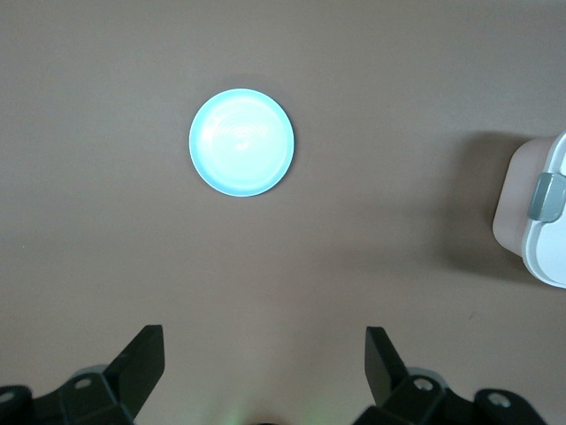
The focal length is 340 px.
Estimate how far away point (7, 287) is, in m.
0.685
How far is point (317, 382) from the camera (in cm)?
68.7
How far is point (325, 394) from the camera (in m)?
0.692
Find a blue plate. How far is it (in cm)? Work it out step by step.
Position in the image: (240, 136)
Edge pixels: (240, 88), (240, 196)
Apparent size = 196 - 88 = 108 px
Real size ≈ 18.4 cm
Depth = focal length × real size / apparent size = 340 × 18.4 / 108 = 57.9 cm
